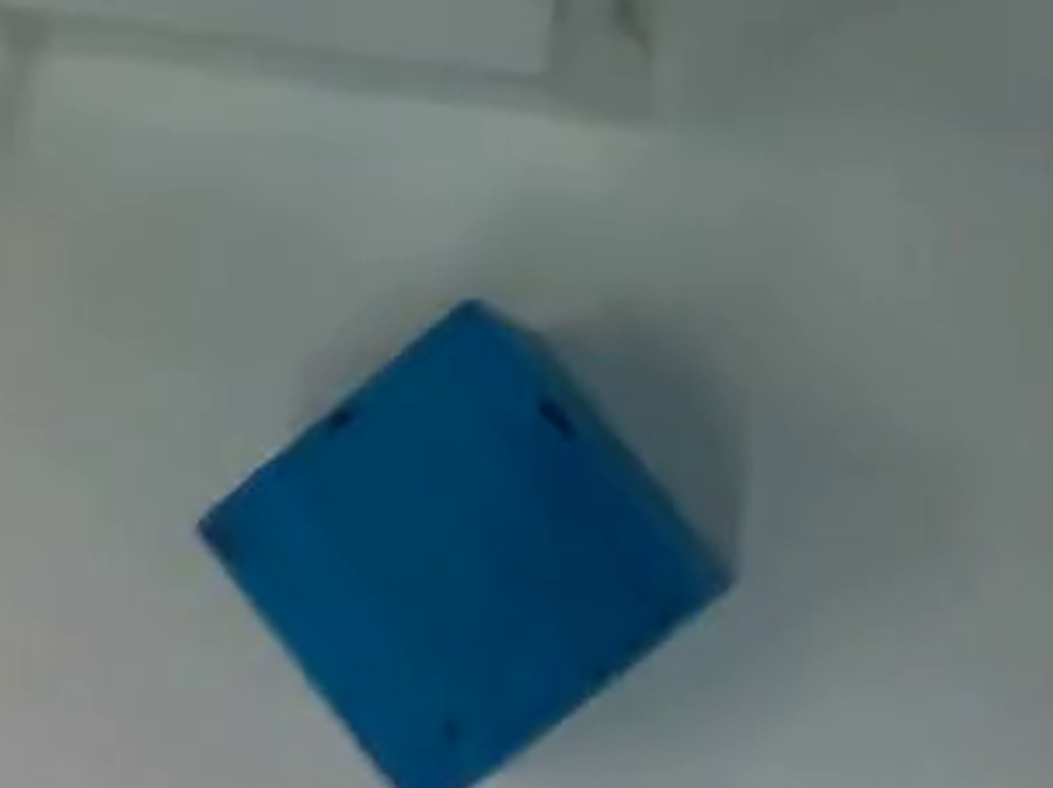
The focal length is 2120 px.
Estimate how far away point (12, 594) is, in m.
0.334
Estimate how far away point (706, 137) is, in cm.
32.0
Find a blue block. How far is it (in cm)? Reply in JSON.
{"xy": [461, 556], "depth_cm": 27.4}
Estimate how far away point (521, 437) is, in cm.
27.4
